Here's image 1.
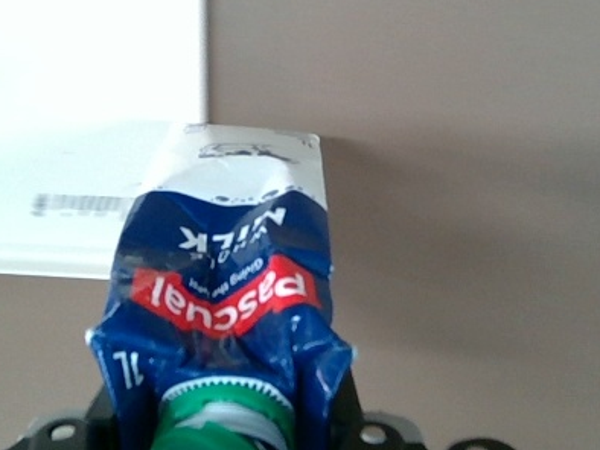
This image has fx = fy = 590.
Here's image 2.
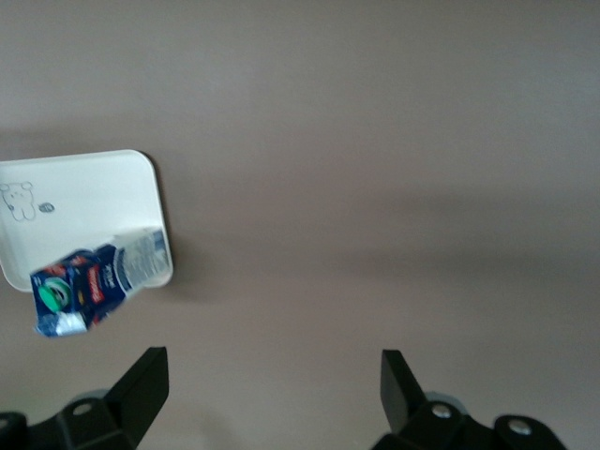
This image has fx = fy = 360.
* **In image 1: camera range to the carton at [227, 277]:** 15.2 centimeters
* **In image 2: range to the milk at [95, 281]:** 41.9 centimeters
